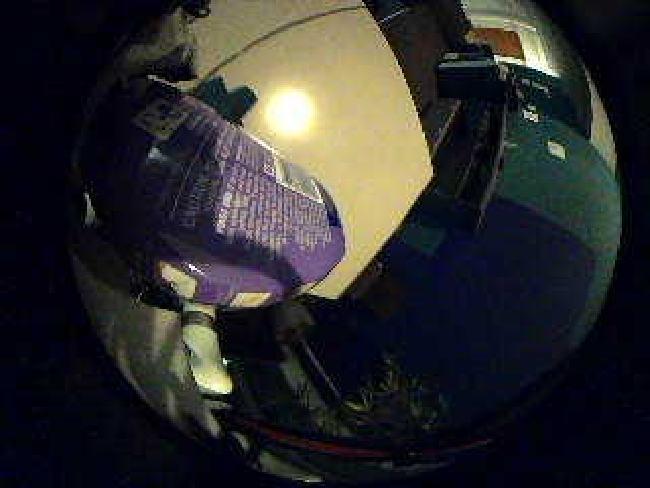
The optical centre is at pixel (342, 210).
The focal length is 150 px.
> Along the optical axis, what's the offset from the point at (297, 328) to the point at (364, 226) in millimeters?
-653
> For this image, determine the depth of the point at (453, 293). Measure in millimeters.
968
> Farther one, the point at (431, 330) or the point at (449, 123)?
point at (449, 123)
